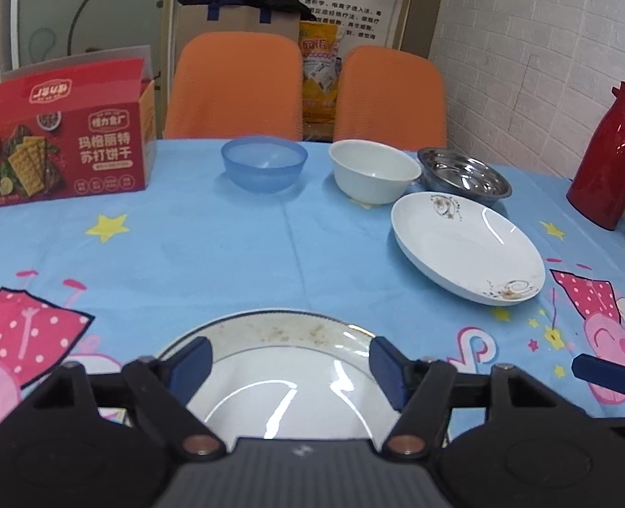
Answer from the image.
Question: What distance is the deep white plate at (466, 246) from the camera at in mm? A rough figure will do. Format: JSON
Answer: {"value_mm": 376}

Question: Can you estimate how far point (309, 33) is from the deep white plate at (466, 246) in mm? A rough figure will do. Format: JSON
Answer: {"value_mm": 1139}

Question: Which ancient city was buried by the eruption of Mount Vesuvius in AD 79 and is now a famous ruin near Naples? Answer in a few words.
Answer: Pompeii

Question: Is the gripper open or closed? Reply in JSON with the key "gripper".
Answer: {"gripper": "open"}

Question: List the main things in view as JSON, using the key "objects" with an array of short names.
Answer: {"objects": ["red cracker box", "blue bowl", "white bowl", "metal bowl", "white plate with floral pattern", "white plate with dark rim", "orange chairs", "blue patterned tablecloth", "red flask-like container", "robot gripper"]}

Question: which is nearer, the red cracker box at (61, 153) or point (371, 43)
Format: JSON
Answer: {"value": "red cracker box at (61, 153)"}

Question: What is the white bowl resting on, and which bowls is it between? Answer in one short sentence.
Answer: The white bowl is on the blue tablecloth, between the blue bowl and the metal bowl.

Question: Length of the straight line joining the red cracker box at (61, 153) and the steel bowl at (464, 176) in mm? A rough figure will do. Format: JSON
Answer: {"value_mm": 544}

